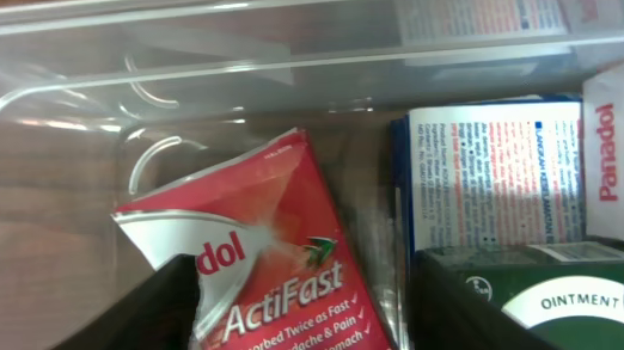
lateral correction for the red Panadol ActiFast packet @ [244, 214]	Left.
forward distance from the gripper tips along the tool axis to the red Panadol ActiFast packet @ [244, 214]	2.6 centimeters.
